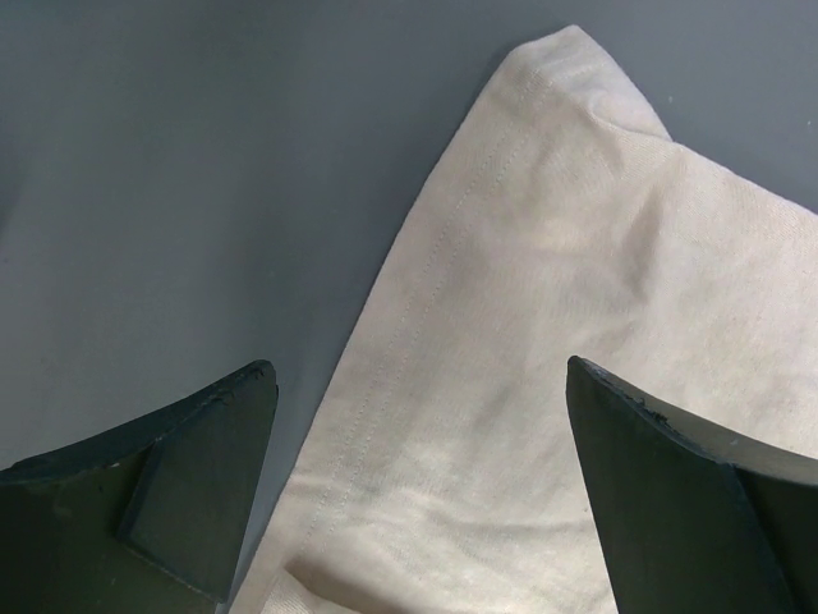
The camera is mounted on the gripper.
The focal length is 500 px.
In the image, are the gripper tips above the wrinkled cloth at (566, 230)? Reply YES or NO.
NO
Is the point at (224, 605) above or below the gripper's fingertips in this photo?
below
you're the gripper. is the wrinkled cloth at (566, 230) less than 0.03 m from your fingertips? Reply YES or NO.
NO
